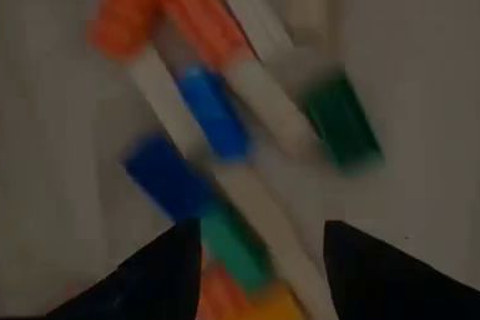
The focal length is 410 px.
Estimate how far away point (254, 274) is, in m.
0.294
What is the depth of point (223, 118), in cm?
28.0
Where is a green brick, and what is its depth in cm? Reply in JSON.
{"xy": [332, 106], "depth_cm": 28.7}
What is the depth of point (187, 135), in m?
0.310
